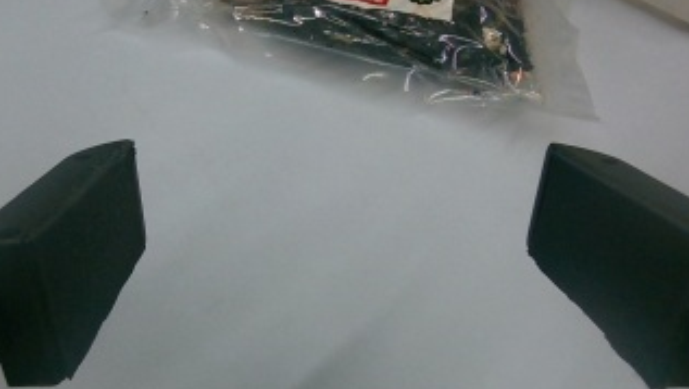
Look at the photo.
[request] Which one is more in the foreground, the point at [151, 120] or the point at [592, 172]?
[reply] point at [592, 172]
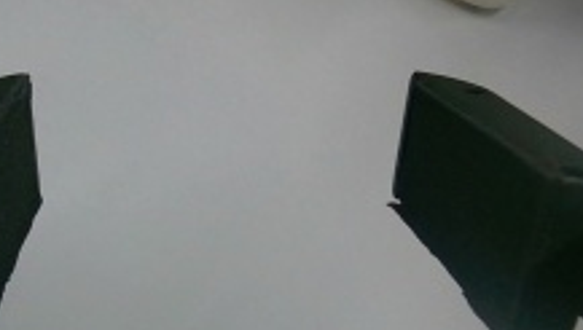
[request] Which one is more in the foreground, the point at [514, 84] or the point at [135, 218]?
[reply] point at [135, 218]
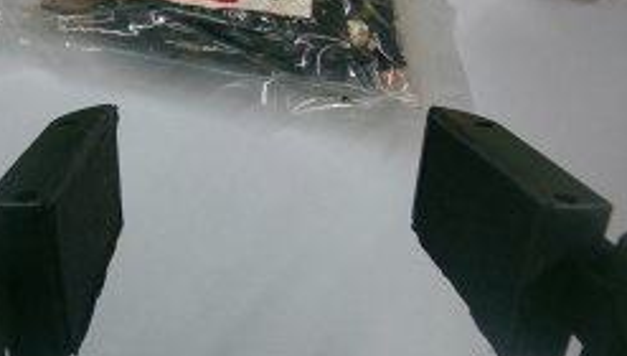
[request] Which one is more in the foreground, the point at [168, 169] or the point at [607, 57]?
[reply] point at [168, 169]
